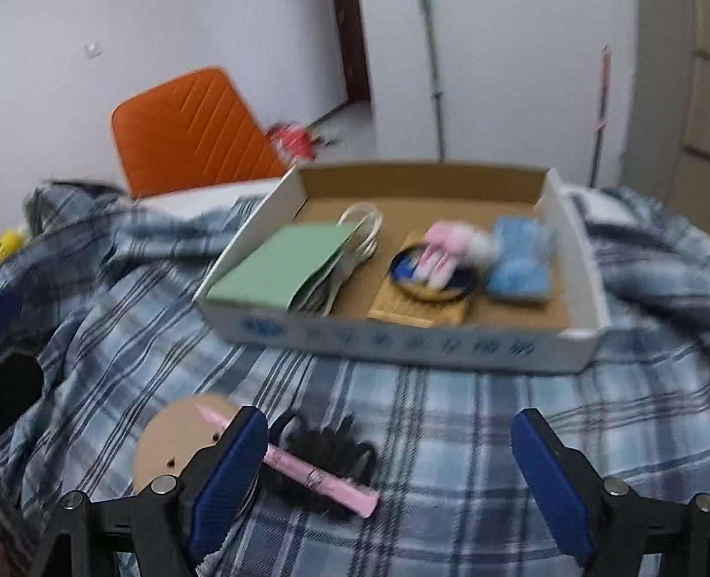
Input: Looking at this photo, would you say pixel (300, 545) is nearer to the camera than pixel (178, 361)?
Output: yes
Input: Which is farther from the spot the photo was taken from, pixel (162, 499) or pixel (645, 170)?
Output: pixel (645, 170)
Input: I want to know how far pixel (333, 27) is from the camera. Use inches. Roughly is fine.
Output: approximately 126 inches
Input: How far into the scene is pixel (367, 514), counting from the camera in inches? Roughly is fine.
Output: approximately 5 inches
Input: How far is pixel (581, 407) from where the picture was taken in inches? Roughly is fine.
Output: approximately 6 inches
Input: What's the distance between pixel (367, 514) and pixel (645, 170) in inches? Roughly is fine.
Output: approximately 47 inches
